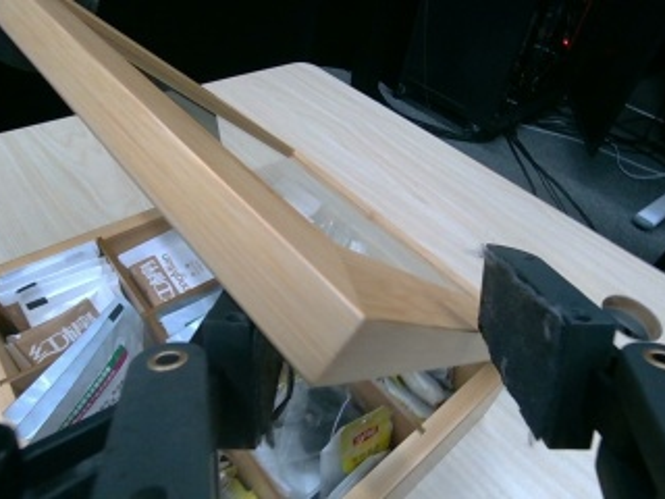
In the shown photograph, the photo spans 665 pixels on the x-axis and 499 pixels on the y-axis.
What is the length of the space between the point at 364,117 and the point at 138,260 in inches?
14.77

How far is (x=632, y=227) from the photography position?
1.49m

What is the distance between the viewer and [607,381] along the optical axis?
0.07 metres

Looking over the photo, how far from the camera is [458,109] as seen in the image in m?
1.75

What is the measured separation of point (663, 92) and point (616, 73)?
607mm

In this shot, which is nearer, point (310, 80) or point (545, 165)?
point (310, 80)

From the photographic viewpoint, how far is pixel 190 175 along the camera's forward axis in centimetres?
8.2

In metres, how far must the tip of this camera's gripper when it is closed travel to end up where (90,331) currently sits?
0.17

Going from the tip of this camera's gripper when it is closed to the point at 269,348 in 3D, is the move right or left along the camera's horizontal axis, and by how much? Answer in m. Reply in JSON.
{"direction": "left", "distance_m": 0.024}

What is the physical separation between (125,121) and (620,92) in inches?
68.94

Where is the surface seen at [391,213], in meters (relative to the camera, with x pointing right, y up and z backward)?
(0.059, 0.036, -0.446)

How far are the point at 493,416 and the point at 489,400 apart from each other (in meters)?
0.07

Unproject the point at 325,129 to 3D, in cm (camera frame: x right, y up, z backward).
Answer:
(-0.9, 14.5, -54.8)

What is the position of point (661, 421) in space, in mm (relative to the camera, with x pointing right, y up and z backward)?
(40, -21, -54)

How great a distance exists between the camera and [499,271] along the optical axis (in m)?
0.09

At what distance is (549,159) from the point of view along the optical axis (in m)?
1.76

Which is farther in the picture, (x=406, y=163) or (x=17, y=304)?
(x=406, y=163)

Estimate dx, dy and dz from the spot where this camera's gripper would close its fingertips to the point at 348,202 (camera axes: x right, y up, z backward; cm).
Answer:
(-0.1, 4.0, -21.4)

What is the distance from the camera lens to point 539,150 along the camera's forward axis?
1794mm

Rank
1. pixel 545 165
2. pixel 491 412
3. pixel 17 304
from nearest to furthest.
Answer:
pixel 17 304, pixel 491 412, pixel 545 165

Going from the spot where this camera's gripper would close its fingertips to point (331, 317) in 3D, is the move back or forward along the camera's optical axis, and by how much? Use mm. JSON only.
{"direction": "back", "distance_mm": 48}

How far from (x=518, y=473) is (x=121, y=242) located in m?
0.29

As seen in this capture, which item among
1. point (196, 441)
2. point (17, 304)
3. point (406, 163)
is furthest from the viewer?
point (406, 163)

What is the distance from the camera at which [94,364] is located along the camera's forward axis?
0.695 feet

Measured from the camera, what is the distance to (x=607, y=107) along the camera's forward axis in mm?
1503
